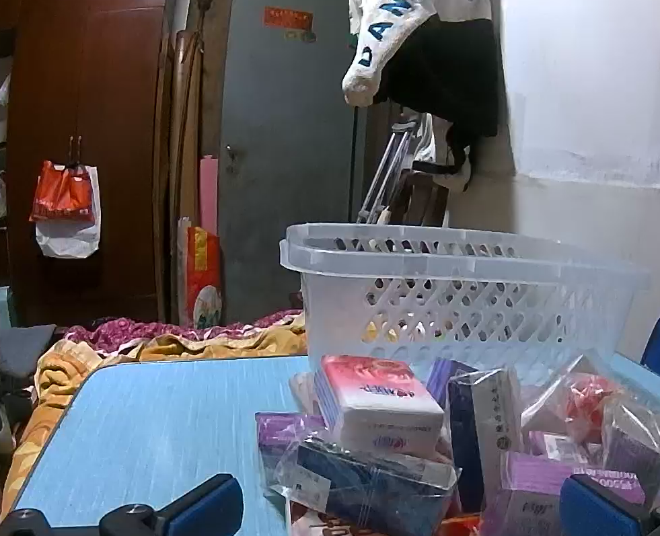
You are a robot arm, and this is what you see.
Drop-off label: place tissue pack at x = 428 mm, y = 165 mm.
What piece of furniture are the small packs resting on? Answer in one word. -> Table
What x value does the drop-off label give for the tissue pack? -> The label gives an x value of 428 mm.
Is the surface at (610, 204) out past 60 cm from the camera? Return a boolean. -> True
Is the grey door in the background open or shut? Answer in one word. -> Shut
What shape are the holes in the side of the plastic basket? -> Many of the holes in the basket's side are diamond-shaped.
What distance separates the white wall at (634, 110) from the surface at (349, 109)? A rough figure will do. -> Around 206 cm, point to point.
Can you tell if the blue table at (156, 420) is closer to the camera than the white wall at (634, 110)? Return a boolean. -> True
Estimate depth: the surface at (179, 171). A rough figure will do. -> The camera is 259 cm from the surface at (179, 171).
